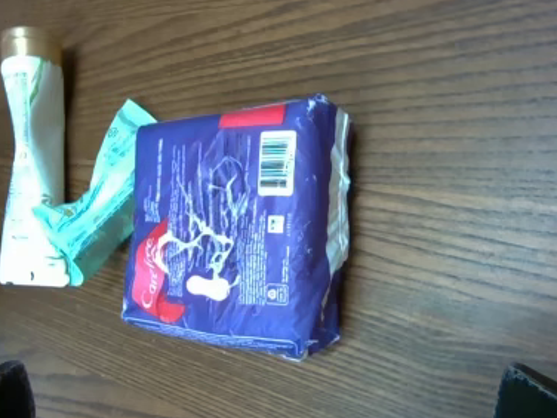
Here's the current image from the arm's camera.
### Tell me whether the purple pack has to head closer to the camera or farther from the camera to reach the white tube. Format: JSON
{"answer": "farther"}

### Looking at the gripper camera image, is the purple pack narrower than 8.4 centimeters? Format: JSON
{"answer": false}

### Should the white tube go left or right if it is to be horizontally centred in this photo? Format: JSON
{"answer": "right"}

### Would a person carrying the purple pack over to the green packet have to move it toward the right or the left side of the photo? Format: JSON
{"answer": "left"}

